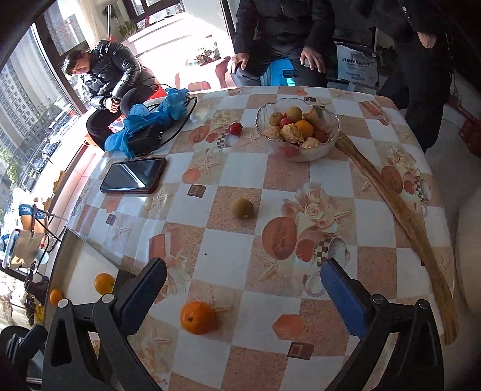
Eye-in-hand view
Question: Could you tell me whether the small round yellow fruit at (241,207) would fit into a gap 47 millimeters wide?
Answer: Yes

